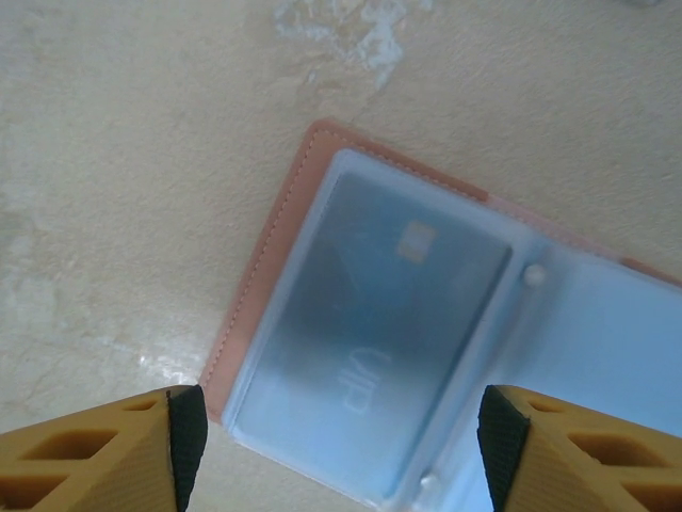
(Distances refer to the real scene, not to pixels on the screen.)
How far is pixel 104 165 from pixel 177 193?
1.07 inches

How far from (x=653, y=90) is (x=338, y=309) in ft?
0.37

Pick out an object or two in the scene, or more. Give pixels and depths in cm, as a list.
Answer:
- card holder (260, 266): 13.7 cm
- blue credit card (374, 341): 12.5 cm

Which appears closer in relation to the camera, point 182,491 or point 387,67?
point 182,491

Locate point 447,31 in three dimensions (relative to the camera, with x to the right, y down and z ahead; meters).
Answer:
(0.033, -0.067, 0.125)

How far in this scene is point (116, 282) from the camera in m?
0.14

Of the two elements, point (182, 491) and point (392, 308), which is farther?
point (392, 308)

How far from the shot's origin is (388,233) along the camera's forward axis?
0.12 m

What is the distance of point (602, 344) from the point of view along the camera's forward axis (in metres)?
0.12

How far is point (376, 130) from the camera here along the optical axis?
130mm

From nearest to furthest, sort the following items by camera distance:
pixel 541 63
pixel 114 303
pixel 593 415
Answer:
1. pixel 593 415
2. pixel 541 63
3. pixel 114 303

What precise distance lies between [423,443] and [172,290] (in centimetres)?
9.5

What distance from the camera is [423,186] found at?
12.5cm

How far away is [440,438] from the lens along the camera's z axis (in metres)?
0.13

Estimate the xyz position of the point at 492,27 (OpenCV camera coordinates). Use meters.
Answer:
(0.046, -0.067, 0.124)

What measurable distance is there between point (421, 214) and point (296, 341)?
0.05m

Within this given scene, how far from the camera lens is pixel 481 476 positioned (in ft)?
0.42

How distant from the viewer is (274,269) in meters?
0.14
